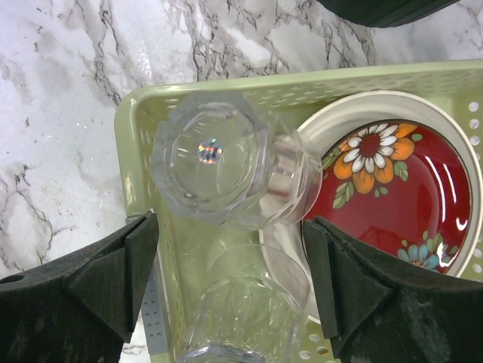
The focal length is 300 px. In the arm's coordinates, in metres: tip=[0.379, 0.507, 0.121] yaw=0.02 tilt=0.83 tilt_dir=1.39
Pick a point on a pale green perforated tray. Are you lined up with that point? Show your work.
Pale green perforated tray: at (451, 85)
Where the gripper would land if lowered straight down: (232, 222)
Offset right in the picture ≈ 0.183 m
Offset up in the picture ≈ 0.087 m
Picture right, in the arm's axes = (cos(yaw), sin(yaw)) = (cos(0.02), sin(0.02)) = (1.000, 0.020)
Picture up, in the arm's axes = (-sin(yaw), cos(yaw)) = (-0.020, 1.000)
Move = offset right × picture right + offset up × picture up = 0.183 × (1.000, 0.020) + 0.087 × (-0.020, 1.000) = (0.181, 0.091) m
New position = tip + move = (0.379, 0.507) + (0.181, 0.091) = (0.560, 0.598) m
Length of the move = √(0.181² + 0.091²) = 0.203 m
Lined up (within 0.02 m)? 0.203 ≥ 0.02, so no
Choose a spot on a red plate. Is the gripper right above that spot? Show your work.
Red plate: at (395, 190)
Where the gripper would land if lowered straight down: (232, 222)
Offset right in the picture ≈ 0.154 m
Offset up in the picture ≈ 0.004 m
Picture right, in the arm's axes = (cos(yaw), sin(yaw)) = (cos(0.02), sin(0.02)) = (1.000, 0.020)
Picture up, in the arm's axes = (-sin(yaw), cos(yaw)) = (-0.020, 1.000)
Move = offset right × picture right + offset up × picture up = 0.154 × (1.000, 0.020) + 0.004 × (-0.020, 1.000) = (0.154, 0.007) m
New position = tip + move = (0.379, 0.507) + (0.154, 0.007) = (0.533, 0.514) m
Length of the move = √(0.154² + 0.007²) = 0.154 m
Lined up (within 0.02 m)? 0.154 ≥ 0.02, so no
